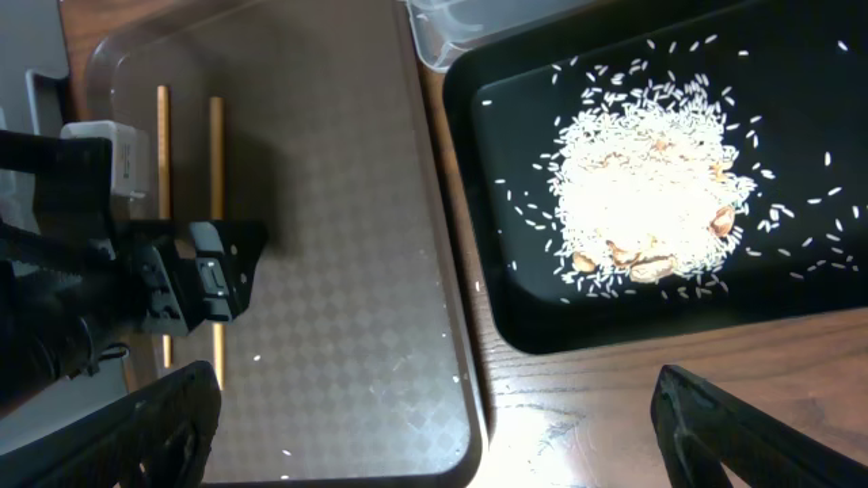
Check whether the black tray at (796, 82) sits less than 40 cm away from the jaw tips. yes
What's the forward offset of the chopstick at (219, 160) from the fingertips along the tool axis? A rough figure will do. Looks like 28 cm.
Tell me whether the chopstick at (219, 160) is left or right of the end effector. For the chopstick at (219, 160), it's left.
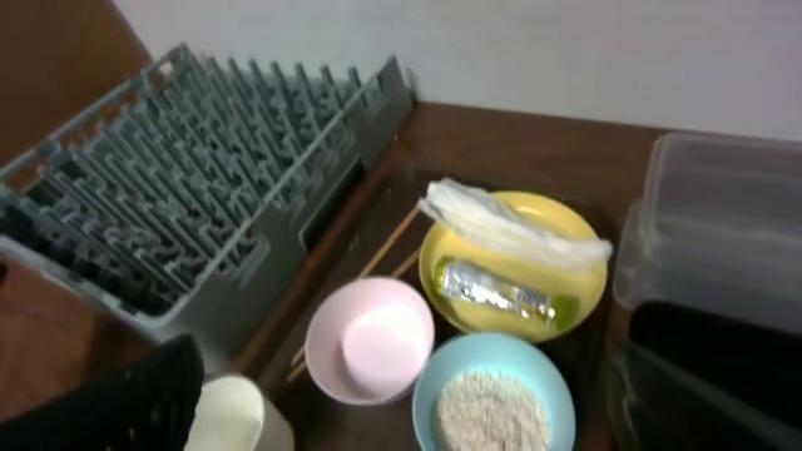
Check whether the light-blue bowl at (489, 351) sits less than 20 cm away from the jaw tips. no
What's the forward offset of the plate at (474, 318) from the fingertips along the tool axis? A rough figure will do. Looks like 26 cm.
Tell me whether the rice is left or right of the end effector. For the rice, it's right.
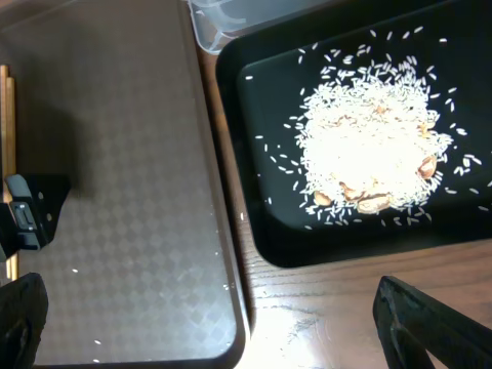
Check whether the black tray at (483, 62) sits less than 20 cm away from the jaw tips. no
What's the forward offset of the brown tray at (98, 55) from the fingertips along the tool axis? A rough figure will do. Looks like 29 cm.
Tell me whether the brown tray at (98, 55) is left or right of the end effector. For the brown tray at (98, 55), it's left.
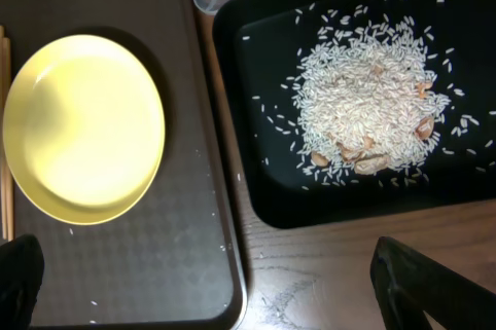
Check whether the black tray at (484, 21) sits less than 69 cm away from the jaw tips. yes
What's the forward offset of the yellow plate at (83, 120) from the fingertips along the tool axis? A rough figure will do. Looks like 25 cm.
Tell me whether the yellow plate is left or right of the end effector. For the yellow plate, it's left.
